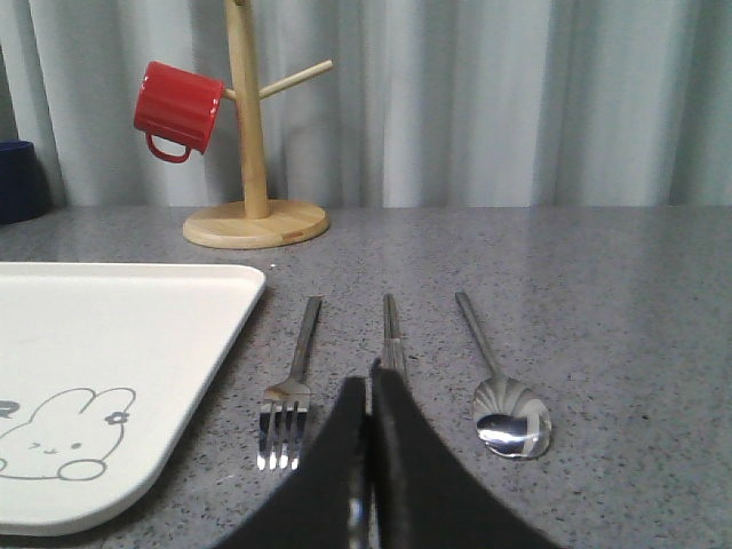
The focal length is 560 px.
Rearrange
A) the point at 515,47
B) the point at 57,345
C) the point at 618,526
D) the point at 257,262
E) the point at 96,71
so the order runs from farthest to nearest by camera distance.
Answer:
the point at 96,71 → the point at 515,47 → the point at 257,262 → the point at 57,345 → the point at 618,526

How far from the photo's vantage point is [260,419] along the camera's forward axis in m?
0.26

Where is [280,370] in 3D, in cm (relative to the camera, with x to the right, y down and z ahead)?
(-4.8, 6.3, 32.9)

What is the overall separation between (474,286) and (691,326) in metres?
0.15

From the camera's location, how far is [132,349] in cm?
35.2

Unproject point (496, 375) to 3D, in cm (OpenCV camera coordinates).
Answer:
(7.6, 6.4, 31.8)

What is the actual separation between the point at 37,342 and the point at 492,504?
14.42 inches

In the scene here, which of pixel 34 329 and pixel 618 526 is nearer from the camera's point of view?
pixel 618 526

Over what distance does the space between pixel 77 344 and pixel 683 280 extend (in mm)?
445

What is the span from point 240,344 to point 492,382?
158 mm

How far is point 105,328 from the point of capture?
1.236 ft

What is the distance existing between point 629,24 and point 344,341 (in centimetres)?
48.0

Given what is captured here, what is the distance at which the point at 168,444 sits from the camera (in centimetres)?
24.6

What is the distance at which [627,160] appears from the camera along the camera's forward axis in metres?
0.65

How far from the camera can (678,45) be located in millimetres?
595

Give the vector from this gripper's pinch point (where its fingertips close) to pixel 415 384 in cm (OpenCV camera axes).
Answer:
(2.7, 3.7, 19.7)

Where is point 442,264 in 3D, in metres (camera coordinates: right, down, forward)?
(0.069, 0.003, 0.488)

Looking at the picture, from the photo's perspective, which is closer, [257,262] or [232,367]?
[232,367]

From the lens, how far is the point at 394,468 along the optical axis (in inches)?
3.11

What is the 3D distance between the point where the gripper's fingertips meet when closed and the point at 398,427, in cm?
2.8

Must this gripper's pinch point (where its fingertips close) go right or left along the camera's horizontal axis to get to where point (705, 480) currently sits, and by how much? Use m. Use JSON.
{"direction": "right", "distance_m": 0.144}

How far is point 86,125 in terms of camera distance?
66.6 cm

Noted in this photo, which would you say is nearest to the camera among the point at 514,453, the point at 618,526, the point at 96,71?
the point at 618,526

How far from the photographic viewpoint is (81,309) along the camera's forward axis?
40.5 centimetres

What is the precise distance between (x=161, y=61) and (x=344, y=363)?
46.0 cm

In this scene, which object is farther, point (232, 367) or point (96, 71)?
point (96, 71)

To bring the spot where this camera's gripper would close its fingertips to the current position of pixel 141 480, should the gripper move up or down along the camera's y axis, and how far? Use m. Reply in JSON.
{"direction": "down", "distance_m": 0.055}
